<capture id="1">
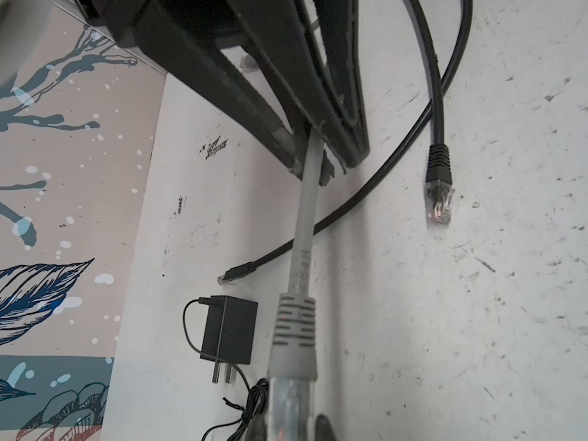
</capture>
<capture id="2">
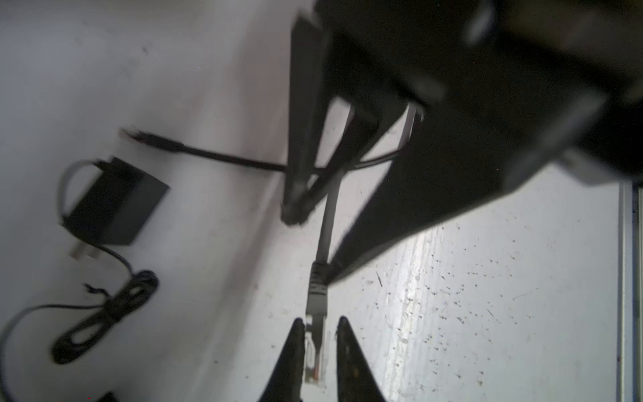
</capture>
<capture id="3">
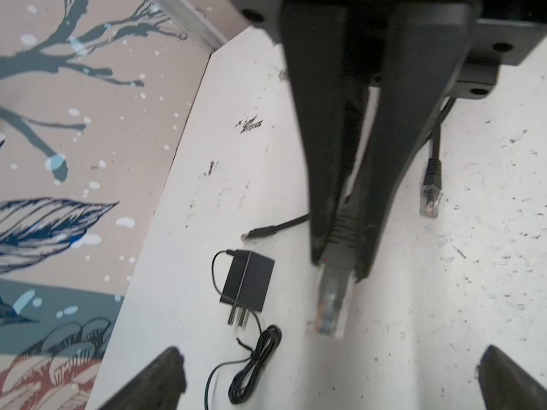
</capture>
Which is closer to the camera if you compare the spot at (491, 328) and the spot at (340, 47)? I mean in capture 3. The spot at (340, 47) is the nearer one.
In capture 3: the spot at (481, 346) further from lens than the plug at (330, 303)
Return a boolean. true
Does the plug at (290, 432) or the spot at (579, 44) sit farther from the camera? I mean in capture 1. I think the spot at (579, 44).
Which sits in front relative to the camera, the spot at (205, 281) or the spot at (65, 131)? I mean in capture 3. The spot at (205, 281) is the nearer one.
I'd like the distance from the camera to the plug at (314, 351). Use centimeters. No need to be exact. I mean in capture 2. Roughly 8 cm.
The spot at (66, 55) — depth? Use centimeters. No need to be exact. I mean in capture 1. The spot at (66, 55) sits about 61 cm away.
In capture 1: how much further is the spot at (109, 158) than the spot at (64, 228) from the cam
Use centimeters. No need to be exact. Close to 9 cm.
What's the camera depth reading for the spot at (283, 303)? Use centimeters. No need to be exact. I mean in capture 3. Looks like 29 cm.
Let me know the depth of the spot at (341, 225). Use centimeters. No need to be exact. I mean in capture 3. Roughly 11 cm from the viewpoint.
